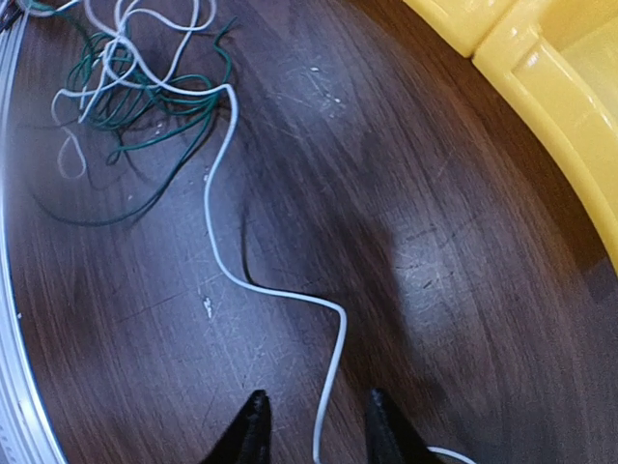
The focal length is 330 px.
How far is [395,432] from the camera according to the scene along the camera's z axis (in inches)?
2.56

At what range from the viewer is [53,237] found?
17.4 cm

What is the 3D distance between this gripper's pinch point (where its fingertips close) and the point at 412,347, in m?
0.050

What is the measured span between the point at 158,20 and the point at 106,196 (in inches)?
5.06

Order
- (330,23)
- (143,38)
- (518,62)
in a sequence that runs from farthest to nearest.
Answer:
(143,38) → (330,23) → (518,62)

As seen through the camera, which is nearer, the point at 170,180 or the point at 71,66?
the point at 170,180

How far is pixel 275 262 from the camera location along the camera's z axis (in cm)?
13.9

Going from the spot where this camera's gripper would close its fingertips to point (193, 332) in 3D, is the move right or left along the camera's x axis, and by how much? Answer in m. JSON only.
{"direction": "left", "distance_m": 0.058}

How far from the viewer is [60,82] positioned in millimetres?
199

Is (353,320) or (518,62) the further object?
(353,320)

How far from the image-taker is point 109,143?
17.1 cm

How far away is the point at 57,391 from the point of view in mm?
159

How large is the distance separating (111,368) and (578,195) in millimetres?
239

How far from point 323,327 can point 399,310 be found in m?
0.032

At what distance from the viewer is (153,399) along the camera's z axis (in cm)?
14.3

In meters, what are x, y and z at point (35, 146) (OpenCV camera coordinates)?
(-0.227, -0.068, 0.194)

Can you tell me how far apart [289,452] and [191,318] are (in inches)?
3.08

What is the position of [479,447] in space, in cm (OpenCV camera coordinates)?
(7.3, 9.6, 11.0)

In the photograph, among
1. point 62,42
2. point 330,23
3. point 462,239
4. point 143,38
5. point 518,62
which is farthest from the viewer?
point 62,42

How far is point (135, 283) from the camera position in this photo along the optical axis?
0.153 m

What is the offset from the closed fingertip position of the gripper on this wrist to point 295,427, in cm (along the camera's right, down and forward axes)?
(-1.0, 3.4, 3.6)

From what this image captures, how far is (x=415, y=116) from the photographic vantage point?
0.444 ft

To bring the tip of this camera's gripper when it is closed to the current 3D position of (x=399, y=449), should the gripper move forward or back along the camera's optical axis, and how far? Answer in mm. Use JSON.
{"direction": "back", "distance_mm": 33}

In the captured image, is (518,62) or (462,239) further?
(462,239)

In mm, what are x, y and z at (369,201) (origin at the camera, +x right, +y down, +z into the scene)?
(23, -12, 135)

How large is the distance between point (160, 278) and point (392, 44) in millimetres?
164

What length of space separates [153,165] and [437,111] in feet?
0.479
